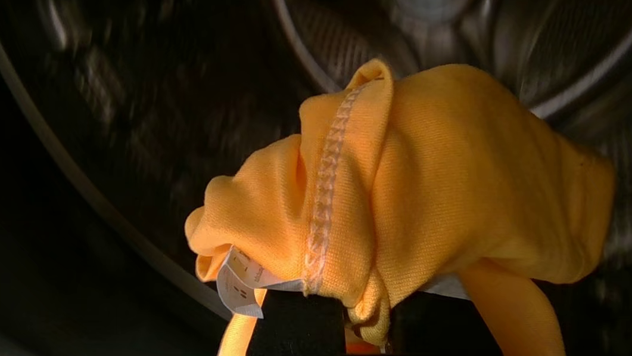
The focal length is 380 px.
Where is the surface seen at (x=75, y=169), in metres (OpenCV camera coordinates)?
(-0.200, -0.007, 0.316)

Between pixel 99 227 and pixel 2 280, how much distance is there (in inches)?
2.92

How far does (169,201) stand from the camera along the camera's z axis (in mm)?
362

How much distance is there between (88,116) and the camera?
0.329 m

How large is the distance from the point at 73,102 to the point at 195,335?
220 millimetres

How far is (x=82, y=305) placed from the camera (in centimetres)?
29.5

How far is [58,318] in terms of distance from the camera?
11.13 inches

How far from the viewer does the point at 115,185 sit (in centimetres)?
33.7

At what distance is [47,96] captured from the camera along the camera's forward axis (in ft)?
0.996

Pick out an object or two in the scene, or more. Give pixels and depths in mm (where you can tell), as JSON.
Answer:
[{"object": "dark drum", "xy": [112, 104], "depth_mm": 343}, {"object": "white tag", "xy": [239, 284]}, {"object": "bunched yellow garment", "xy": [441, 187]}]

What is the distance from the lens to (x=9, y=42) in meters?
0.278

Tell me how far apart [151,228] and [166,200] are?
0.098 feet

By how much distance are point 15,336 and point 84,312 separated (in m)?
0.043

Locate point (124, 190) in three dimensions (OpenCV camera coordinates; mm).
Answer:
(-171, 11, 341)

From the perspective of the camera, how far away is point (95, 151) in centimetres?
33.0
